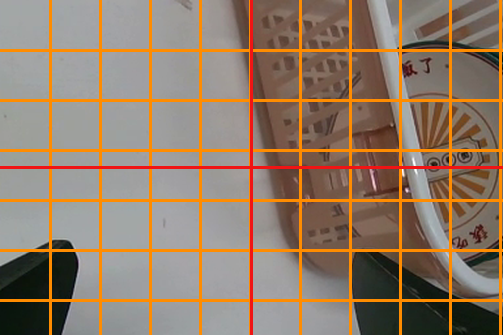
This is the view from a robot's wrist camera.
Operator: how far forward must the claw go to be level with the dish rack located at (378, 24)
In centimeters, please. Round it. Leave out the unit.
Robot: 23
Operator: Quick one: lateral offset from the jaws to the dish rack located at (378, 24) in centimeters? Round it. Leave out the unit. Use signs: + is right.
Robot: 10
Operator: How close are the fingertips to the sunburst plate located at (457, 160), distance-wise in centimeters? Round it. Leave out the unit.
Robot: 35
